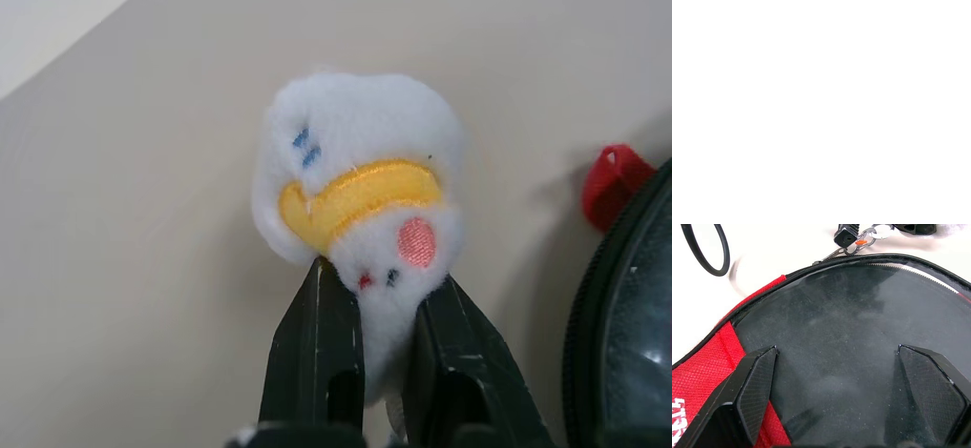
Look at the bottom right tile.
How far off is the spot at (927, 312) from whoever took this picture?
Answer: 119 millimeters
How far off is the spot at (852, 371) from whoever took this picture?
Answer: 100 millimeters
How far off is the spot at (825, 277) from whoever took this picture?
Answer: 131 millimeters
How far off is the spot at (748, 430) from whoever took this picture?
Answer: 64 millimeters
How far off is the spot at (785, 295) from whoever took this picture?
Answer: 121 millimeters
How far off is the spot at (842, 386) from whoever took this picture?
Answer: 96 millimeters
